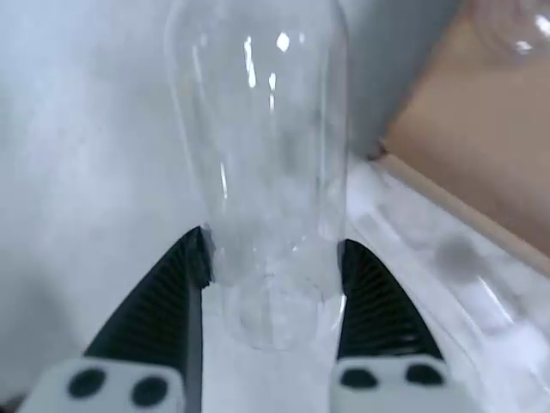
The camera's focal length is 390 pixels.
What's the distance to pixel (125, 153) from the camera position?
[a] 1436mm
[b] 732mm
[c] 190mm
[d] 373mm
c

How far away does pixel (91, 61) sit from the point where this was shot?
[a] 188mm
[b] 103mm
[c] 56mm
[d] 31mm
a

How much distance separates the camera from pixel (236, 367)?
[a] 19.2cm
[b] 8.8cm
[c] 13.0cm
a

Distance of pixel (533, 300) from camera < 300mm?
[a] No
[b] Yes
b

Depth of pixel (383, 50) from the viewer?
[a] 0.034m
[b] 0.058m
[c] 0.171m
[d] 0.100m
c

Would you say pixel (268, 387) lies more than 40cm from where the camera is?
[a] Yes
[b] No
b

